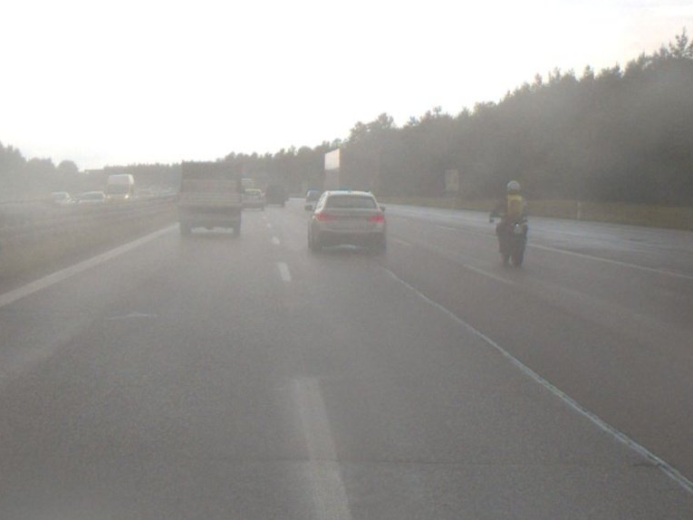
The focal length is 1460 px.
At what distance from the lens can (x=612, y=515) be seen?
7.20 meters

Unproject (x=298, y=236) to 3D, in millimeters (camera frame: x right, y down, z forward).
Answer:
(-1127, -509, 34042)

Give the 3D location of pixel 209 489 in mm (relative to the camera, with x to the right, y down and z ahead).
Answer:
(-715, 1137, 7644)

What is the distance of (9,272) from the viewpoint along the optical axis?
24.8 meters

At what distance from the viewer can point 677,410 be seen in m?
10.6

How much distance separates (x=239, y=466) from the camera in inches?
326

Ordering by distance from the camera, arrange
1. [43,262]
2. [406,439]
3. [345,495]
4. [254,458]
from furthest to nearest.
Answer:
1. [43,262]
2. [406,439]
3. [254,458]
4. [345,495]

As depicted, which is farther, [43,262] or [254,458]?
[43,262]

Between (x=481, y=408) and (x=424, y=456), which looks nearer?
(x=424, y=456)

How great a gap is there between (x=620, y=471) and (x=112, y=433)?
320cm

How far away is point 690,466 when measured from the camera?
8.52 meters

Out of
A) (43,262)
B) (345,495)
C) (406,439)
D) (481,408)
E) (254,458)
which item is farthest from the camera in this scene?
(43,262)

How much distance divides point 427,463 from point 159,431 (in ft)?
6.04

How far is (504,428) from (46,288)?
1420cm

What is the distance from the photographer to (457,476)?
812 cm

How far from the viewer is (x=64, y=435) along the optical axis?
924 centimetres

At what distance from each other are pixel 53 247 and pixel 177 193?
12914mm

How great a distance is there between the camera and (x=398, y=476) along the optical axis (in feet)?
26.6

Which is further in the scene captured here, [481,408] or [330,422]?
[481,408]

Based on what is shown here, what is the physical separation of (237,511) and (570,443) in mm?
2876

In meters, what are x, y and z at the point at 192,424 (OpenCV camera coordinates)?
(-1.03, 1.05, 9.82)

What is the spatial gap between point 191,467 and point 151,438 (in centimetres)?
115

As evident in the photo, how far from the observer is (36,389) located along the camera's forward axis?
11.4 meters
